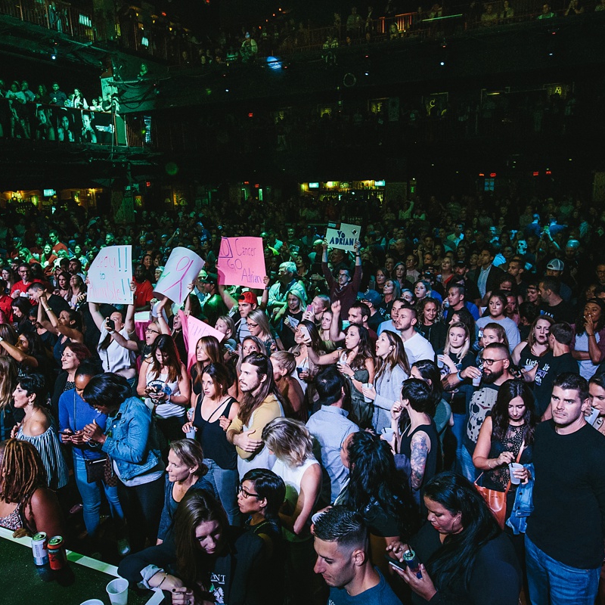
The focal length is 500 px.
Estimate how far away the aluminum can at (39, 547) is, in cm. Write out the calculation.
Edge pixels: (38, 532), (41, 566)
Real size ≈ 16.1 cm
Size in the image = √((41 - 38)² + (566 - 532)²) = 34 px
Distance = focal length × real size / size in the image = 500 × 16.1 / 34 = 236.8 cm
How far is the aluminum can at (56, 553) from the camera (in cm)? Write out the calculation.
Edge pixels: (53, 536), (59, 570)
Real size ≈ 16.4 cm
Size in the image = √((59 - 53)² + (570 - 536)²) = 35 px
Distance = focal length × real size / size in the image = 500 × 16.4 / 35 = 234.3 cm
